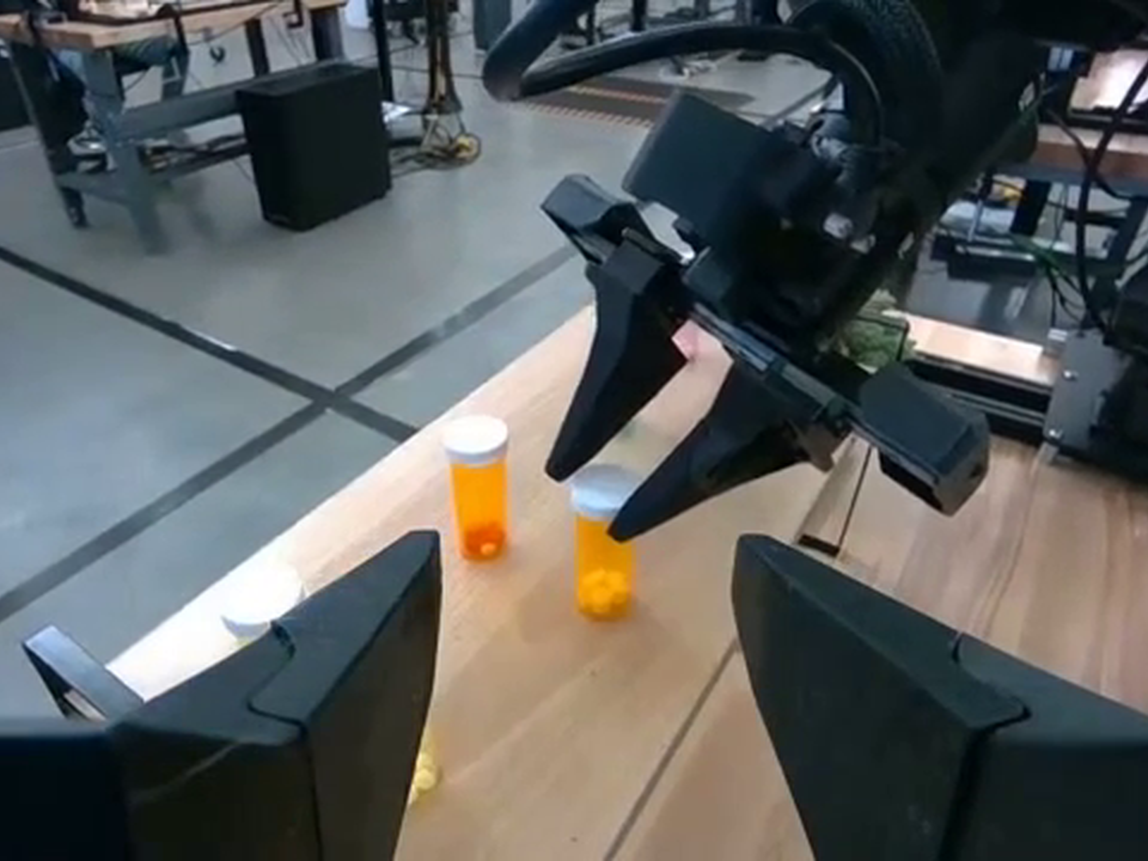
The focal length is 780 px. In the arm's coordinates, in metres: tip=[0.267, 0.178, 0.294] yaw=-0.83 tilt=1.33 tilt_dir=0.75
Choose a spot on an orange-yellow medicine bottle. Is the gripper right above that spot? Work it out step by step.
Orange-yellow medicine bottle: pixel (474, 438)
Spot straight below the gripper: below the picture
Gap right in the picture: about -0.036 m
Gap up in the picture: about 0.175 m
Picture right, in the arm's axes = (cos(yaw), sin(yaw)) = (cos(-0.83), sin(-0.83)) = (0.675, -0.738)
Picture up, in the arm's axes = (-sin(yaw), cos(yaw)) = (0.738, 0.675)
Move = gap right * picture right + gap up * picture up = -0.036 * (0.675, -0.738) + 0.175 * (0.738, 0.675) = (0.105, 0.145) m
New position = tip + move = (0.267, 0.178) + (0.105, 0.145) = (0.372, 0.323) m
Distance to move = sqrt(0.105^2 + 0.145^2) = 0.179 m
Lined up (within 0.02 m)? 0.179 >= 0.02, so no
